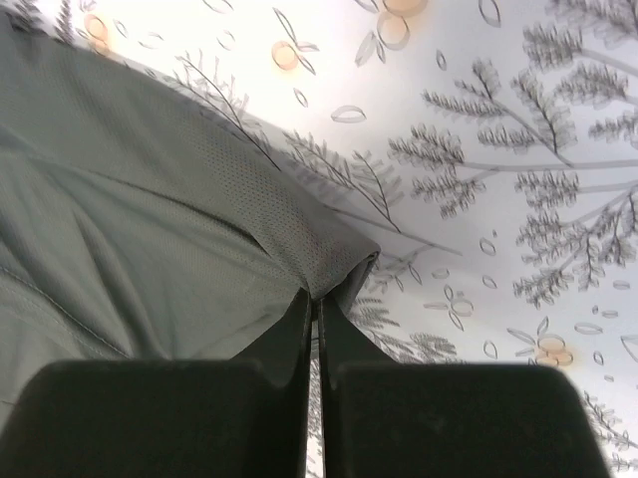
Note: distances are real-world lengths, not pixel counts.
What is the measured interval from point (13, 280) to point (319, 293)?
0.699ft

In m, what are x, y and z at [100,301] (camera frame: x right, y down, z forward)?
(-0.126, 0.033, 0.224)

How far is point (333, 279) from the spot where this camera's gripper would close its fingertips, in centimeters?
1.2

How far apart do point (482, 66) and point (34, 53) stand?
17.3cm

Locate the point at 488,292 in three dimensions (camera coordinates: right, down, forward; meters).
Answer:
(0.066, 0.019, 0.151)

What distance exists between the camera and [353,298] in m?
0.157

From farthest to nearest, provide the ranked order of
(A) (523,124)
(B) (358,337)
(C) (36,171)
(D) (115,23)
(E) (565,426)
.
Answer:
1. (C) (36,171)
2. (D) (115,23)
3. (A) (523,124)
4. (B) (358,337)
5. (E) (565,426)

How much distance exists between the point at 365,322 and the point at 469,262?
0.179 ft

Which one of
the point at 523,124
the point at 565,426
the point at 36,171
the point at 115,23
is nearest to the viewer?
the point at 565,426

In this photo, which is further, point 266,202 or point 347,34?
point 266,202

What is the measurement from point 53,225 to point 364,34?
191mm

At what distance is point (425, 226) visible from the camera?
14.6cm

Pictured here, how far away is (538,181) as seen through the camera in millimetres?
126

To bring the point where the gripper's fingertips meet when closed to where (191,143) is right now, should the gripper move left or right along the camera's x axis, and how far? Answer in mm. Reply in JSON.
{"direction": "left", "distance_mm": 48}

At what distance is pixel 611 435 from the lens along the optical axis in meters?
0.165

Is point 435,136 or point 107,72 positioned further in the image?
point 107,72

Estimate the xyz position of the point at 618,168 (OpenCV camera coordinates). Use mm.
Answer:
(91, -23, 118)

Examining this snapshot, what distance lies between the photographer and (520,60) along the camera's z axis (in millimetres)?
112

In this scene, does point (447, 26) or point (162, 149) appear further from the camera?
point (162, 149)

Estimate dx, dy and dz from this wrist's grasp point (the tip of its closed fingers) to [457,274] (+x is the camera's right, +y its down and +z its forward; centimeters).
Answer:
(5.5, -0.7, 0.2)

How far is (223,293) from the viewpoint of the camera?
0.624 feet

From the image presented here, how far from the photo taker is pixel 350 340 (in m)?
0.092

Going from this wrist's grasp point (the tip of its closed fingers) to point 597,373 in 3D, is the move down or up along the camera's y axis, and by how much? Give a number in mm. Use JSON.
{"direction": "down", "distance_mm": 33}

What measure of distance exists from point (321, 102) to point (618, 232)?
0.107m

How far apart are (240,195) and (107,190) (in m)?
0.078

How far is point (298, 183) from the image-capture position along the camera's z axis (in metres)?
0.154

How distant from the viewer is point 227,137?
0.489 ft
